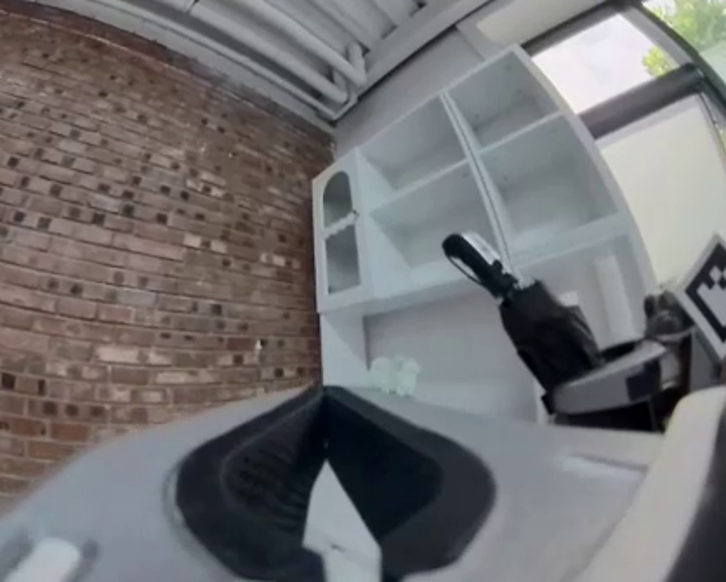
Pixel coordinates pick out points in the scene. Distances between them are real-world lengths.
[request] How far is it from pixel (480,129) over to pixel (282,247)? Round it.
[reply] roughly 93 centimetres
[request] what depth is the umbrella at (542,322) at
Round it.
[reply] roughly 23 centimetres
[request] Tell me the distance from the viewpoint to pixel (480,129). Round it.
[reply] roughly 87 centimetres
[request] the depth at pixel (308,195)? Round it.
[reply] roughly 126 centimetres
